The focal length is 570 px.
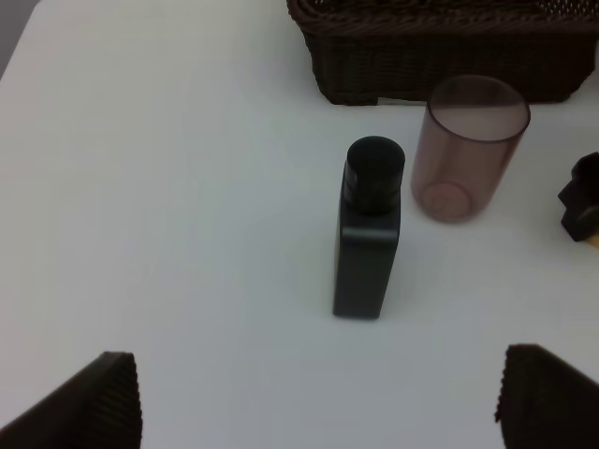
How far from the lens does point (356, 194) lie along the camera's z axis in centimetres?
30.7

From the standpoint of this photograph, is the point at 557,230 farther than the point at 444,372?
Yes

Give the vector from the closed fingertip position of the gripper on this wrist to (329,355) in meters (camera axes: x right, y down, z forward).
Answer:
(0.014, 0.053, 0.245)

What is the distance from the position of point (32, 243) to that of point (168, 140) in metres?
0.136

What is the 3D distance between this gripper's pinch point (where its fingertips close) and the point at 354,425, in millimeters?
238

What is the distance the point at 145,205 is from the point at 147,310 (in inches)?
3.63

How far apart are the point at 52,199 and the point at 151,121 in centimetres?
10.8

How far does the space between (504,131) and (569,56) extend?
12.4 cm

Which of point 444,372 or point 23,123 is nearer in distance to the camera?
point 444,372

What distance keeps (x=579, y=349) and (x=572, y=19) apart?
239 millimetres

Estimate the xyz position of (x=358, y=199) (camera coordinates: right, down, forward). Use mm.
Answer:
(30, -15, 309)

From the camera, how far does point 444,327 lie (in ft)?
1.254

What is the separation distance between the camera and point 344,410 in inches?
13.69

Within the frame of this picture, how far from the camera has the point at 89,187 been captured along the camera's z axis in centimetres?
44.9

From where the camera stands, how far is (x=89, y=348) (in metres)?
0.370

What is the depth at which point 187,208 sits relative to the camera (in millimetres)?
439

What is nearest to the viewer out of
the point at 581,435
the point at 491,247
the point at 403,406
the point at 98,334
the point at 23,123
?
the point at 581,435

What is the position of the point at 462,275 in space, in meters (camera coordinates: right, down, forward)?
(0.114, 0.034, 0.407)

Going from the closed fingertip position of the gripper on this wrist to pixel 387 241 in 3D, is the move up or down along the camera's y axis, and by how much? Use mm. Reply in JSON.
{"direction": "up", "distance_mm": 22}

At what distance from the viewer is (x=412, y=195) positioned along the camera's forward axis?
1.477 feet

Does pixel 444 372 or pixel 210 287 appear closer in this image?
pixel 444 372

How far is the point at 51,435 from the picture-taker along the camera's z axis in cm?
8.6

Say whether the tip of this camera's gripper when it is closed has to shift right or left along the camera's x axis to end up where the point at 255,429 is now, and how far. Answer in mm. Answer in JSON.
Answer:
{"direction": "left", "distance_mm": 32}

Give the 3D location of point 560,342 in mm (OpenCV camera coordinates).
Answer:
(168, 76, 377)

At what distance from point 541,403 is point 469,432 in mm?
258

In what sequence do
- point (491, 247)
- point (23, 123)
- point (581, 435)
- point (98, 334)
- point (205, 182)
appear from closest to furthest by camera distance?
point (581, 435)
point (98, 334)
point (491, 247)
point (205, 182)
point (23, 123)

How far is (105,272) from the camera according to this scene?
0.404 metres
